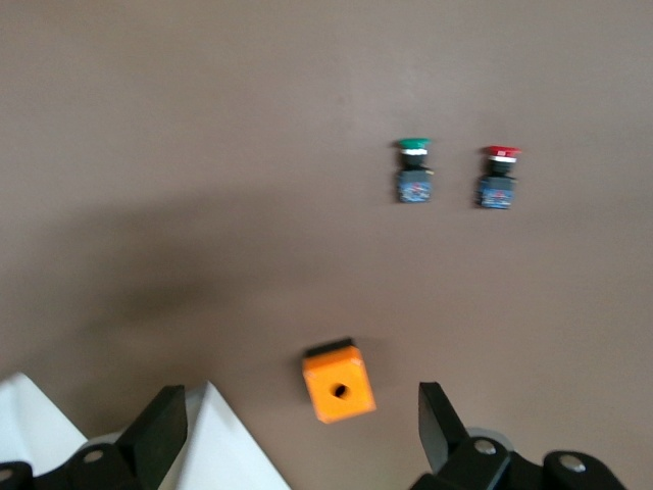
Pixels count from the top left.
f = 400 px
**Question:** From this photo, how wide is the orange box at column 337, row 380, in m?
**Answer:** I'd say 0.08 metres.

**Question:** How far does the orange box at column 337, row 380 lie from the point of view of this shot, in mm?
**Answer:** Its depth is about 506 millimetres.

